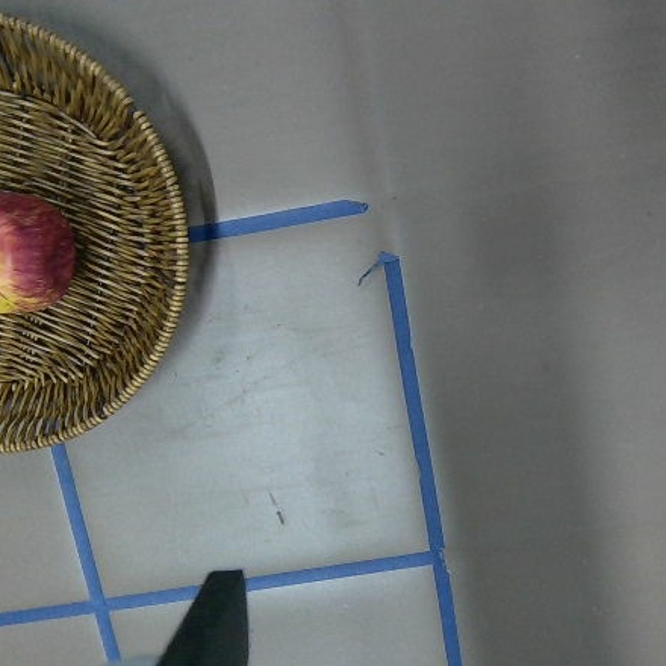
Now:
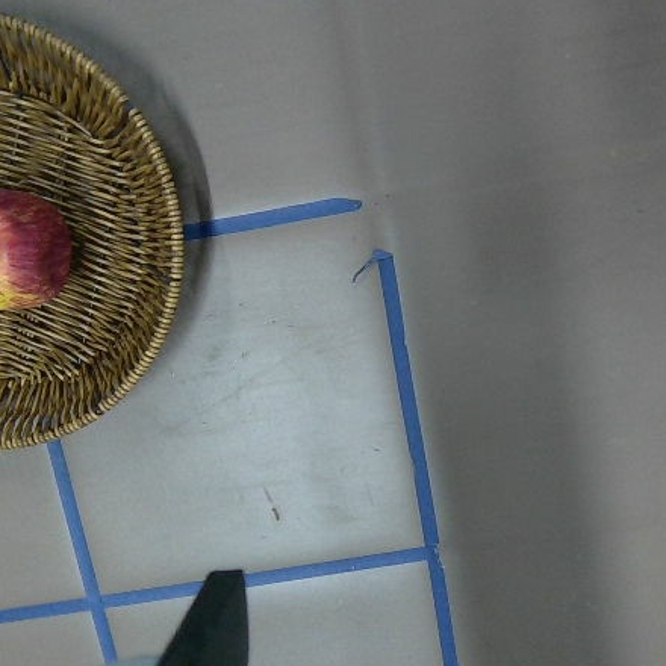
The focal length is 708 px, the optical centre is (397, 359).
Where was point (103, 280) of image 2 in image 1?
[108, 283]
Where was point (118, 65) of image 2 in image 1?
[123, 67]
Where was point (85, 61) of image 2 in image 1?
[89, 62]
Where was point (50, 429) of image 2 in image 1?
[54, 432]
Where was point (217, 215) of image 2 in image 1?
[222, 218]
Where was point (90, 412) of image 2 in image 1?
[94, 416]
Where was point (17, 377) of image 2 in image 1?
[21, 380]
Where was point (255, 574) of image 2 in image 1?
[260, 577]
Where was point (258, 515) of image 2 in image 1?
[262, 519]
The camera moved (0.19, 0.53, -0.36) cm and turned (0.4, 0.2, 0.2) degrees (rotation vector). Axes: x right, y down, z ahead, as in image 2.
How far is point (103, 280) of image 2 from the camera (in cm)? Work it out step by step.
In image 1: (108, 283)
Lens distortion: small
With the camera's turn undone = (108, 283) rotated by (-0.4, -0.2, -0.2) degrees = (105, 289)
Disparity in y = 289 - 280 = 9 px, too small to triangulate
Depth by eye ≈ 44.2 cm
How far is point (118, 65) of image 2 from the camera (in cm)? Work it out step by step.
In image 1: (123, 67)
Lens distortion: small
With the camera's turn undone = (123, 67) rotated by (-0.4, -0.2, -0.2) degrees = (120, 73)
Disparity in y = 73 - 65 = 8 px, too small to triangulate
Depth by eye ≈ 41.5 cm
